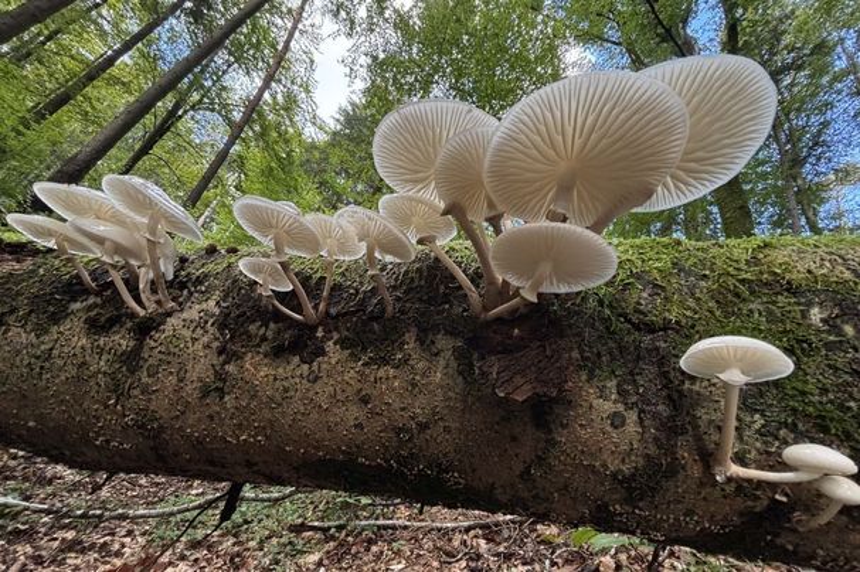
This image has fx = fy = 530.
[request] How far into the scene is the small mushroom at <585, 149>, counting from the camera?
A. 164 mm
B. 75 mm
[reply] A
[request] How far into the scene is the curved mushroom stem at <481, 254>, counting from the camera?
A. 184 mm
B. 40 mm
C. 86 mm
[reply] A
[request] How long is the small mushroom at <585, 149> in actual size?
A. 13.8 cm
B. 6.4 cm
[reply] B
